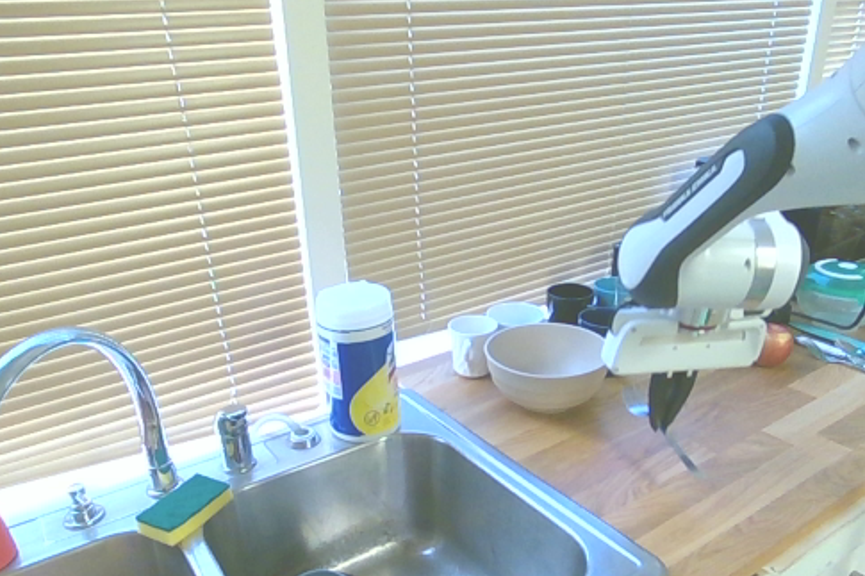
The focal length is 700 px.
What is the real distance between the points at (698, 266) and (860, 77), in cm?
22.7
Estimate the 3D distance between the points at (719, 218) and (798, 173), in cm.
7.2
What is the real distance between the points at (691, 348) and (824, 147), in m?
0.38
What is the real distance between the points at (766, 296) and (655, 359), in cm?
18.1
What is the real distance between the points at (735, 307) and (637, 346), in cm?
14.8
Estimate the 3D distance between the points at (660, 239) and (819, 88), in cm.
18.1
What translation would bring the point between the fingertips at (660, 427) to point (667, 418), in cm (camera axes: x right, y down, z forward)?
0.2, -1.4, -2.0
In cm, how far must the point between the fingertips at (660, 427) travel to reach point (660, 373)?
9.5
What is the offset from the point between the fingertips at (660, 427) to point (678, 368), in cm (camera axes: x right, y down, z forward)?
-0.3, -8.1, -6.6
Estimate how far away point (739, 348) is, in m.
0.86
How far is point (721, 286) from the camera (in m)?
0.68
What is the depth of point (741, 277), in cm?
67.6
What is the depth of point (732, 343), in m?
0.86
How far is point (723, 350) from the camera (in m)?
0.86
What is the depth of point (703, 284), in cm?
67.8
